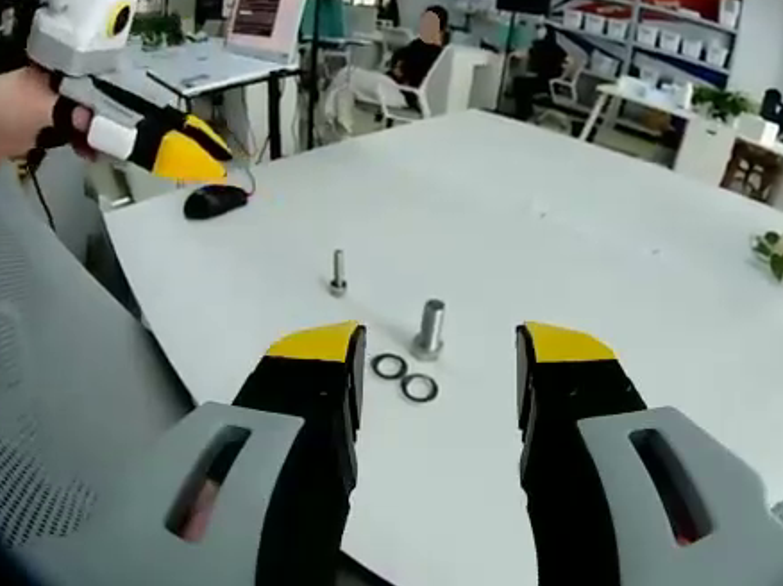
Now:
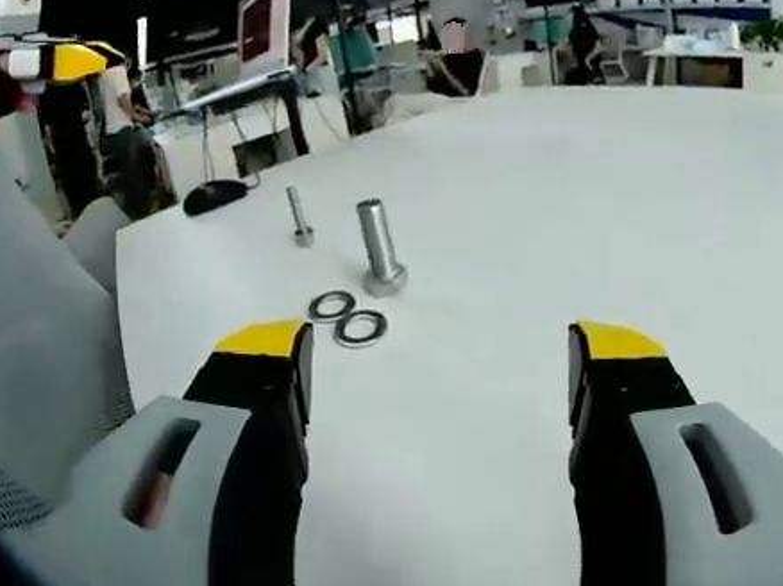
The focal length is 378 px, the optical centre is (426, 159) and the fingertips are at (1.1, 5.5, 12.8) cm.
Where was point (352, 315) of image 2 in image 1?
[408, 377]
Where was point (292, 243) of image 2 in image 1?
[324, 289]
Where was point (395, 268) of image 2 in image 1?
[438, 343]
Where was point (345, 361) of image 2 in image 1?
[406, 415]
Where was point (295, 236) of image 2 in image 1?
[330, 286]
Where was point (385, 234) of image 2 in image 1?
[439, 325]
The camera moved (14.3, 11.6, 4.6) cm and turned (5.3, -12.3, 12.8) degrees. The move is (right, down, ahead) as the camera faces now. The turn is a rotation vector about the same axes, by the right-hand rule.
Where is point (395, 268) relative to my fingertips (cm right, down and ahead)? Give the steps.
Match in image 1: (438, 343)
Lens distortion: large, but it mostly cancels out here
With the camera's turn undone = (438, 343) rotated by (-5.3, 12.3, -12.8) degrees = (573, 380)
Parallax in x = 573 - 395 = 178 px
Pixels from centre = 573 - 426 = 147 px
Depth = (focal length · move right - pixels from centre · move ahead) / parallax = (378 · 14.3 - 147 · 4.6) / 178 = (5405.4 - 676.2) / 178 = 4729.2 / 178 = 26.6 cm
Right of the camera ≈ -2.2 cm
Down from the camera ≈ 8.0 cm
From the fingertips = (right, down, depth) - fingertips = (-2.2, 8.0, 26.6) - (1.1, 5.5, 12.8) = (-3.3, 2.5, 13.8) cm
Would closing now pinch that exact spot? no
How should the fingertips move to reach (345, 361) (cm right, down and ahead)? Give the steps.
Match in image 1: (406, 415)
Lens distortion: too large to triangulate
Depth ≈ 18.7 cm
Right of the camera ≈ -4.5 cm
Down from the camera ≈ 11.4 cm
From the fingertips = (right, down, depth) - fingertips = (-4.5, 11.4, 18.7) - (1.1, 5.5, 12.8) = (-5.6, 5.9, 5.9) cm
Would closing now pinch that exact spot? no
